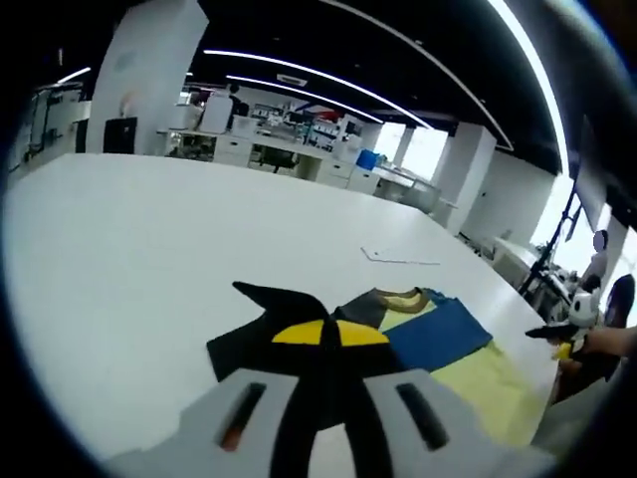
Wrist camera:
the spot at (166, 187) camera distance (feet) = 1.5
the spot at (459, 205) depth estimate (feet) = 12.5
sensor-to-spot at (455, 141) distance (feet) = 12.5
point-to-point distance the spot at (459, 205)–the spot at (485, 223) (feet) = 3.5
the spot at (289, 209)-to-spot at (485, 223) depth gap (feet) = 11.3
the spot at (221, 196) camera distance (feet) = 1.7
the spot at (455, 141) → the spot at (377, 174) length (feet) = 9.6
